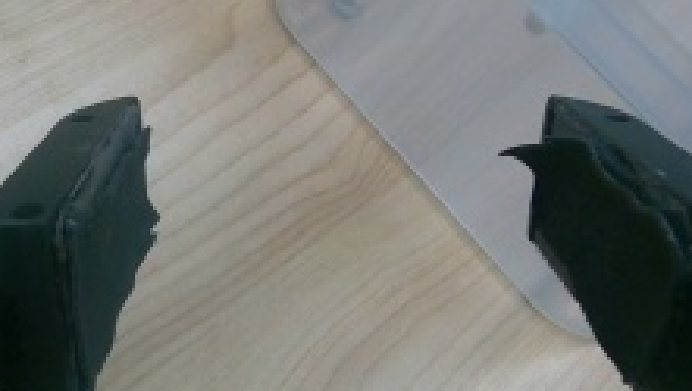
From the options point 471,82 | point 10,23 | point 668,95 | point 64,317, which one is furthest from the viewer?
point 10,23

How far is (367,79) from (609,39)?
9.1 cm

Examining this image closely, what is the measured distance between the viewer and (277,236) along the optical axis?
20.9 centimetres

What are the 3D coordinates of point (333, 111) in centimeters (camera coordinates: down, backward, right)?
(-2.9, -23.2, -0.5)

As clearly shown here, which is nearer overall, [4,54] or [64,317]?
[64,317]

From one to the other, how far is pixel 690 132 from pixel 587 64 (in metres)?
0.03

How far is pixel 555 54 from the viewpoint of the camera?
6.32 inches

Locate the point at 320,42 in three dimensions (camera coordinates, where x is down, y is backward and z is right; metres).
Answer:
(-0.052, -0.226, -0.009)

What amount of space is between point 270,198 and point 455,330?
0.07m

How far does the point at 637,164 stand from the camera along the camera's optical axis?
3.46 inches

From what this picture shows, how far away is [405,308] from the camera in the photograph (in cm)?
21.3

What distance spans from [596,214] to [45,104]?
170 mm

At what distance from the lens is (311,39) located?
0.23m

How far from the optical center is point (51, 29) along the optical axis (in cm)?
21.2

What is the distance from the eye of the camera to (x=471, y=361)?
21.3cm

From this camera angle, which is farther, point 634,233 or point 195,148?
point 195,148

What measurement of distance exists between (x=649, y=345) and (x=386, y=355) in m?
0.13

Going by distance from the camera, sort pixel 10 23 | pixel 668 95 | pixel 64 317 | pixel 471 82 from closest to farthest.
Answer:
pixel 64 317, pixel 668 95, pixel 471 82, pixel 10 23

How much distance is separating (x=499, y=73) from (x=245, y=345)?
0.336ft

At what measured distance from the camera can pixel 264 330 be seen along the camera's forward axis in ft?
0.65

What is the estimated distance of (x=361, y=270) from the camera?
21.3 cm

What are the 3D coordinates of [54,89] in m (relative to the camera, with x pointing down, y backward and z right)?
(-0.033, -0.205, -0.092)

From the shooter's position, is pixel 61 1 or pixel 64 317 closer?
pixel 64 317
